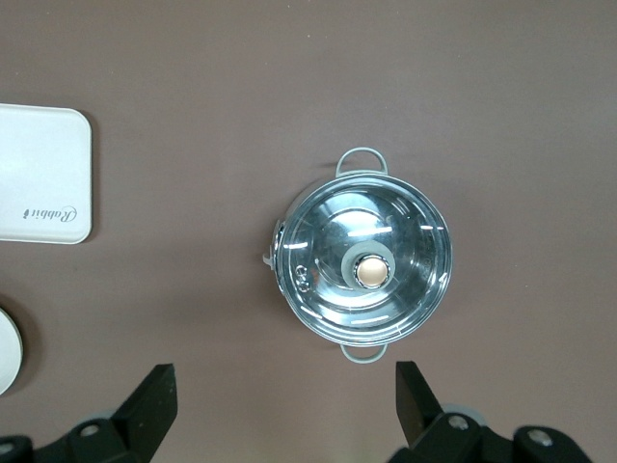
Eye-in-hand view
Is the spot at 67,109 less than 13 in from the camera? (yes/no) no
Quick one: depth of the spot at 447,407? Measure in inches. 26.7 in
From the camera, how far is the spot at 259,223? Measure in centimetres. 63.2 cm
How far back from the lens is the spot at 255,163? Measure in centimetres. 61.9 cm
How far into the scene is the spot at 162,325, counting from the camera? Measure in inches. 25.6 in
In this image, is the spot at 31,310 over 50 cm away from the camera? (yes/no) yes
